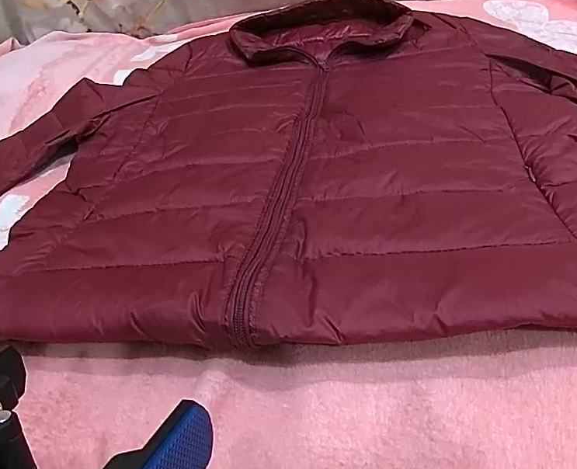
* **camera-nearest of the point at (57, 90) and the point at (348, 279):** The point at (348, 279)
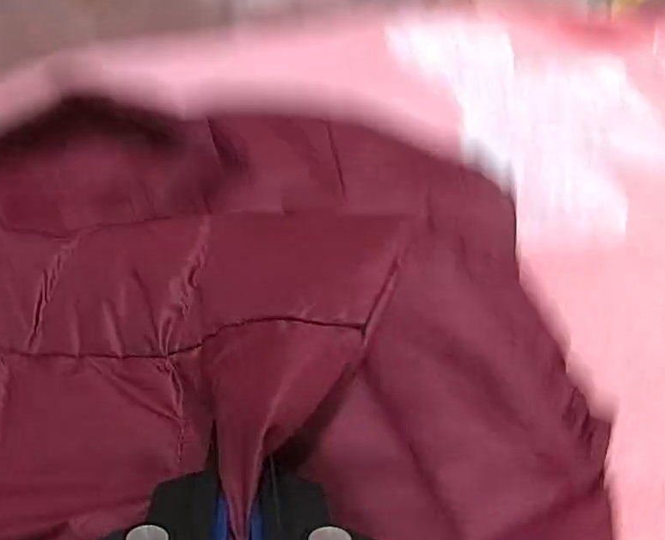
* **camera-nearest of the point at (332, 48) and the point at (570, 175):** The point at (570, 175)
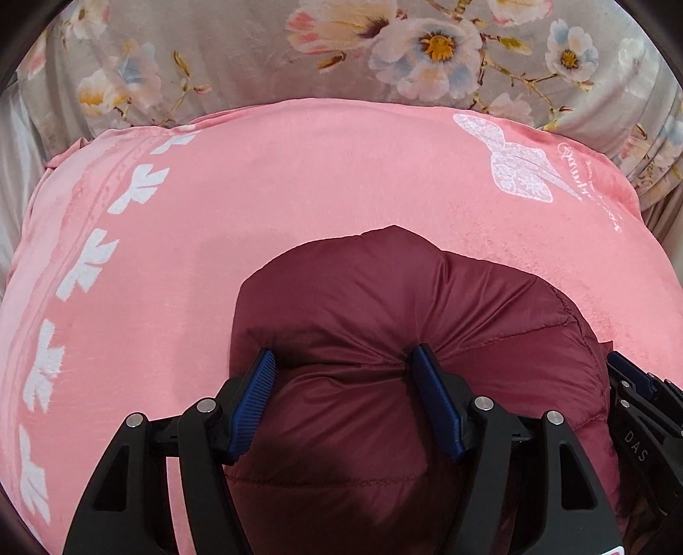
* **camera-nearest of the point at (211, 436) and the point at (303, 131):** The point at (211, 436)
